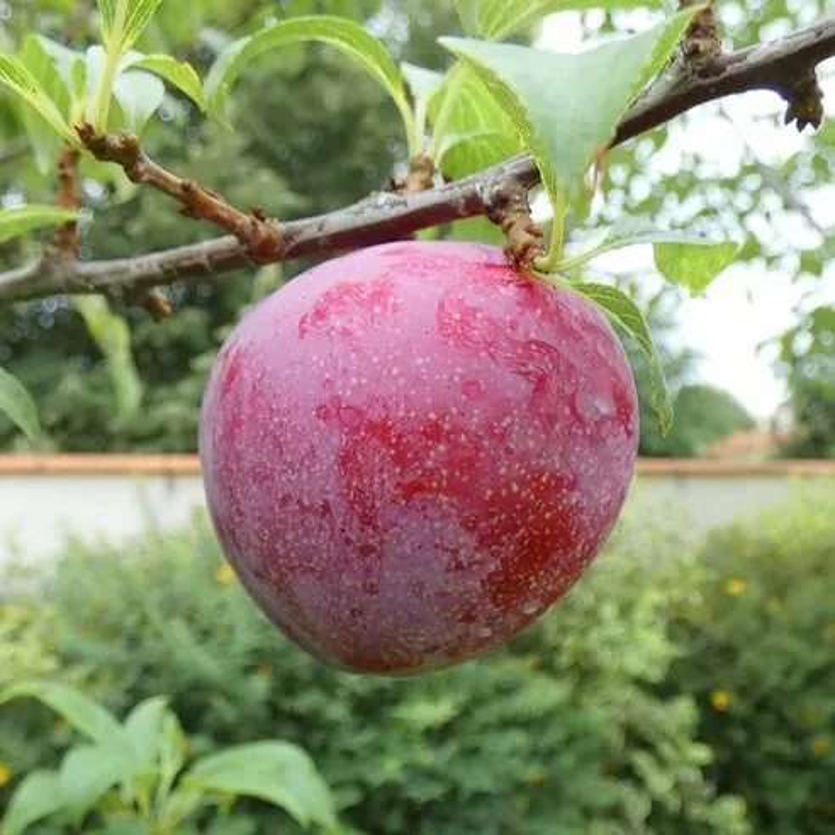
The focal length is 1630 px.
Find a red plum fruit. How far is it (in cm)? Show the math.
Pixel: (414, 452)
Endpoints: (245, 584), (598, 313)
Apparent span = sqrt((598 - 245)^2 + (584 - 313)^2) = 445 px
Actual span ≈ 5.7 cm
Distance = focal length * actual span / apparent span = 1630 * 5.7 / 445 = 20.9 cm
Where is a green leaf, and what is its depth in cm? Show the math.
Pixel: (569, 95)
Endpoints: (508, 112), (698, 7)
Apparent span = sqrt((698 - 508)^2 + (112 - 7)^2) = 217 px
Actual span ≈ 2.2 cm
Distance = focal length * actual span / apparent span = 1630 * 2.2 / 217 = 16.5 cm
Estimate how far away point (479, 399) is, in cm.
20.3
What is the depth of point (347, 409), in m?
0.203
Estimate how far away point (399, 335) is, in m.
0.204
